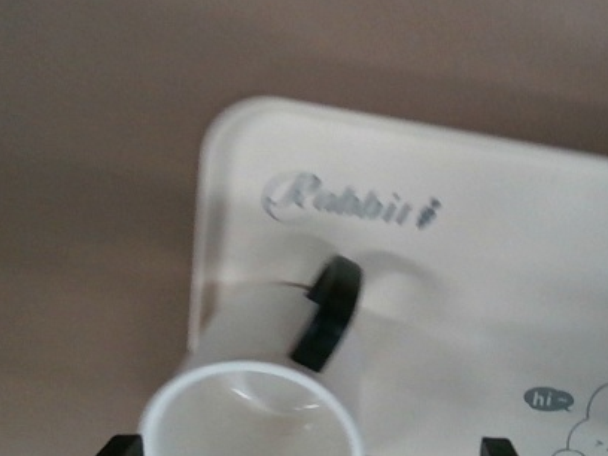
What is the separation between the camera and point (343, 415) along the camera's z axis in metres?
0.23

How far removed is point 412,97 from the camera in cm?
27.0

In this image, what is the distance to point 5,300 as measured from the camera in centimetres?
33.8

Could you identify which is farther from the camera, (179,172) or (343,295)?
(179,172)

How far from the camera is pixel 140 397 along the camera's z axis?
0.35m

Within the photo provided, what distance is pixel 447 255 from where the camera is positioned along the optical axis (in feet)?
0.96

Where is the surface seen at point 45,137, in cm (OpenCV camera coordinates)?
(-12.9, -4.5, 30.2)

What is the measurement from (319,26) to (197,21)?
0.185ft

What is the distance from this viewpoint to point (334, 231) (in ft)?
0.97

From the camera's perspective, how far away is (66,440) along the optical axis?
36.8 centimetres

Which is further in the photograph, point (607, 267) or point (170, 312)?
point (170, 312)

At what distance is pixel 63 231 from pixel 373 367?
18.4 centimetres

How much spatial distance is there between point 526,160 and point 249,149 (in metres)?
0.13

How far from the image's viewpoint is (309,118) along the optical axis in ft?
0.91

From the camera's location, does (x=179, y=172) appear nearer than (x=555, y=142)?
No

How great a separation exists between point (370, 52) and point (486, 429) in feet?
0.72

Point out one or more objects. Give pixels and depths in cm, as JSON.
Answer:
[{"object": "tray", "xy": [583, 260], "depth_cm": 28.2}, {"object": "cup", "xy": [258, 447], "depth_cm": 30.1}]

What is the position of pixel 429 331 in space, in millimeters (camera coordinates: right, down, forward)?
(69, 56, 308)
